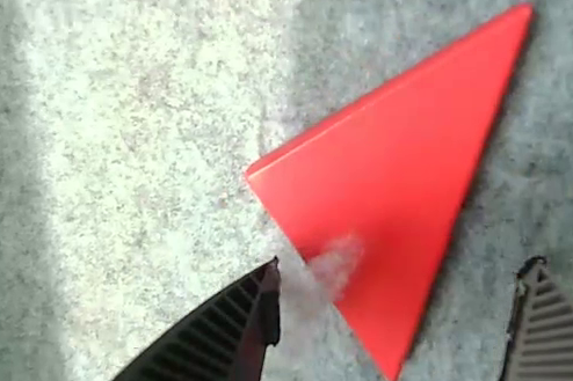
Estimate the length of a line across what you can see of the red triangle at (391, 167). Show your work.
Physical span ≈ 4.0 cm
Edge pixels: (301, 133), (466, 195)
Apparent span = √((466 − 301)² + (195 − 133)²) = 176 px
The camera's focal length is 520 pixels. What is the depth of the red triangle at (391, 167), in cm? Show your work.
Distance from the camera = focal length × physical span ÷ apparent span = 520 × 4.0 ÷ 176 = 11.8 cm
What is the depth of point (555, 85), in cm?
11.2
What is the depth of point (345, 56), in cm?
11.6
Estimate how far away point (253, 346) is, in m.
0.110
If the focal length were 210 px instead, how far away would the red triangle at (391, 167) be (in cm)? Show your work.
Distance from the camera = focal length × physical span ÷ apparent span = 210 × 4.0 ÷ 176 = 4.8 cm
